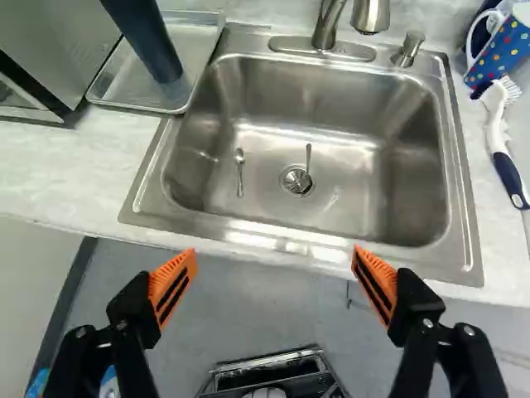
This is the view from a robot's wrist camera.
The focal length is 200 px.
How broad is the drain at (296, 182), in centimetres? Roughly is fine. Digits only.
11
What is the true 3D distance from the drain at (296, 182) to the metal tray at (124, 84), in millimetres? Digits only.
478
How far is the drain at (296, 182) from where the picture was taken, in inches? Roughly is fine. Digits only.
23
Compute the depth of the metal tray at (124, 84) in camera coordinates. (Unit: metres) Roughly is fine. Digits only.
0.44
